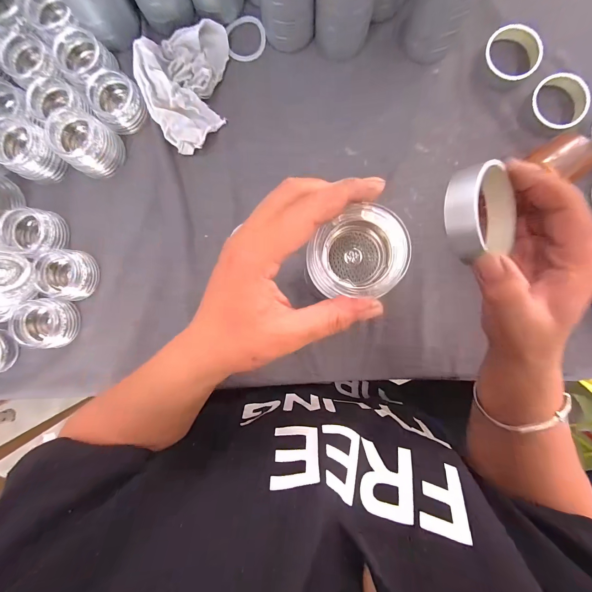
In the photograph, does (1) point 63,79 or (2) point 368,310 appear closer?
(2) point 368,310

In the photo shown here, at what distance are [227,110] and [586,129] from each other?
43.1 cm

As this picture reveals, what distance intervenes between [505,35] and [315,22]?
22.0cm

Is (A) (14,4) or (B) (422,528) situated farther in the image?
(A) (14,4)

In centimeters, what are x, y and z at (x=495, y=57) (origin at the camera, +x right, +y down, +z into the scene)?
(23.4, -28.0, 32.3)

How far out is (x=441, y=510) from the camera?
211 mm

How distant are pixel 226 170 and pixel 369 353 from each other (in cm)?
29.9

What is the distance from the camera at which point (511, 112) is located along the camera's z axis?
1.104 feet

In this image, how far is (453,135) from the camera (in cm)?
34.2

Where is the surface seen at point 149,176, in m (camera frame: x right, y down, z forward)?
(-0.189, -0.154, 0.354)

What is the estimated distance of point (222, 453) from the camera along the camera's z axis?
0.242 meters

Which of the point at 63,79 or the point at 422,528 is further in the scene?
the point at 63,79

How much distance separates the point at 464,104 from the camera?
0.343m

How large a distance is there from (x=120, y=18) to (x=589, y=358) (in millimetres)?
739

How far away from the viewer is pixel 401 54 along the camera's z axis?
0.346 m

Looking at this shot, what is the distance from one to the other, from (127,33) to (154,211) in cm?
22.2

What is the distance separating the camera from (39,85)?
0.334 m

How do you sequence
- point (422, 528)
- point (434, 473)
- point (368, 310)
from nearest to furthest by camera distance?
1. point (368, 310)
2. point (422, 528)
3. point (434, 473)

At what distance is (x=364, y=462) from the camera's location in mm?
242

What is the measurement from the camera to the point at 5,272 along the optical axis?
1.056 feet

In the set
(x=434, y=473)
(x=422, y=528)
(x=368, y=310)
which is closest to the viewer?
(x=368, y=310)

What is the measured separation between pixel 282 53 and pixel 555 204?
1.181 ft

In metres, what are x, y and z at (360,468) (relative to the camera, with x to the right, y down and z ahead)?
(0.056, 0.149, 0.237)
